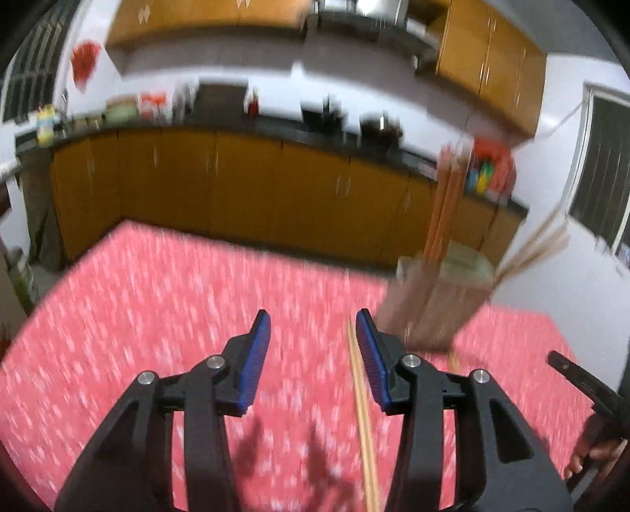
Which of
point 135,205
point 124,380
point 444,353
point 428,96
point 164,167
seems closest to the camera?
point 124,380

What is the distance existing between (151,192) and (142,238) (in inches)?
48.19

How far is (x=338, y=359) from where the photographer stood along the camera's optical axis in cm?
28.0

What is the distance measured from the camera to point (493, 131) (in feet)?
5.079

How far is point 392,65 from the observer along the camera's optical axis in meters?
1.341

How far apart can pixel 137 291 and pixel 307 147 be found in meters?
1.136

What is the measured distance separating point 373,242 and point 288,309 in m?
1.267

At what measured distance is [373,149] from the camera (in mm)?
1362

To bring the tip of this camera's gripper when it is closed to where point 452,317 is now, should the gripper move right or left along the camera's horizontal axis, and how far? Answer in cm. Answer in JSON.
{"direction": "right", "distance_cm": 18.0}

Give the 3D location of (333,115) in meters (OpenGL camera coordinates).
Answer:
(0.115, 0.831, -1.243)

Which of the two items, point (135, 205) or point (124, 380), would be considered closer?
point (124, 380)

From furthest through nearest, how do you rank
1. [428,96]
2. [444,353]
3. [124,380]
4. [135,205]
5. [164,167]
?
1. [428,96]
2. [135,205]
3. [164,167]
4. [444,353]
5. [124,380]

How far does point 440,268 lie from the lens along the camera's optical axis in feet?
0.743

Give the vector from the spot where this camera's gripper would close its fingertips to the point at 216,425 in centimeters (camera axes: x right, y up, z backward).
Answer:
(-2.6, -1.1, 8.0)

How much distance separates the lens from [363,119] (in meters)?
1.372

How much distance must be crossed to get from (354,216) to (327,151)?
41.8cm

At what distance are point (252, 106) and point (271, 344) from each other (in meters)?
1.728

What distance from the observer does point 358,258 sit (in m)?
1.583

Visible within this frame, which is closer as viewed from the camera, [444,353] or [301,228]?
[444,353]

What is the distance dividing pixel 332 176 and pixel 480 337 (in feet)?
3.659

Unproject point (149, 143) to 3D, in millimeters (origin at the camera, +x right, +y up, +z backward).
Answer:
(-999, 691, -1097)

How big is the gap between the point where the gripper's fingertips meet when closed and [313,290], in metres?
0.249

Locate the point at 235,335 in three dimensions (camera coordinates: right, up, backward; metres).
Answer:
(-0.095, -0.095, -0.272)

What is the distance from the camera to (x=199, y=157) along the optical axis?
1.185 metres

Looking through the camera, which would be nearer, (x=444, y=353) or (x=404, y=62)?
(x=444, y=353)

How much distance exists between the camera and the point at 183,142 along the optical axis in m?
1.128

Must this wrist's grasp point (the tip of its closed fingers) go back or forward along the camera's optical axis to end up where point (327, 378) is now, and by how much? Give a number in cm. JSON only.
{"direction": "forward", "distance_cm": 12.3}
